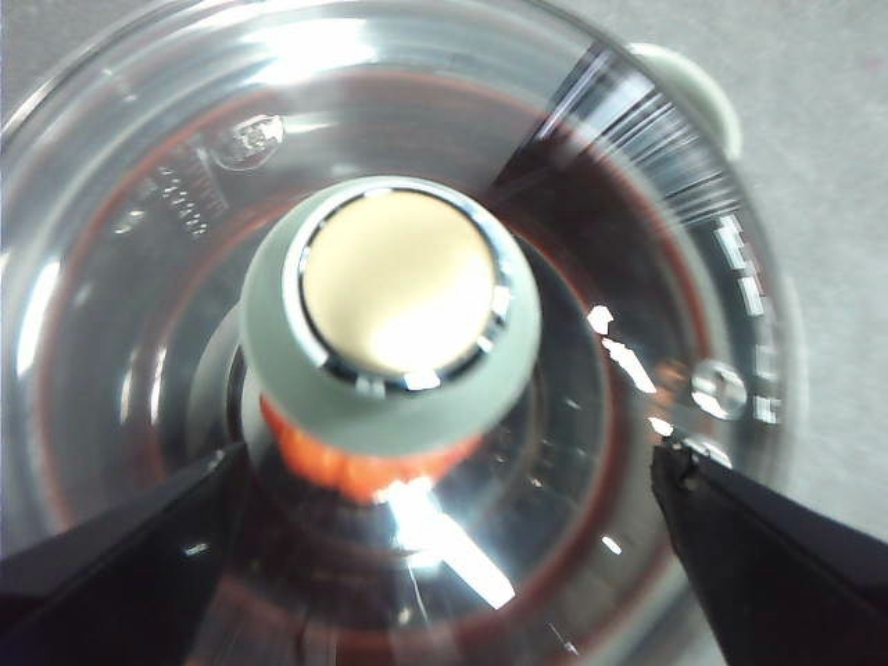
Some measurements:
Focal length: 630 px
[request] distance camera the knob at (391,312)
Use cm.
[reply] About 13.2 cm.
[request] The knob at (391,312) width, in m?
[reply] About 0.072 m.
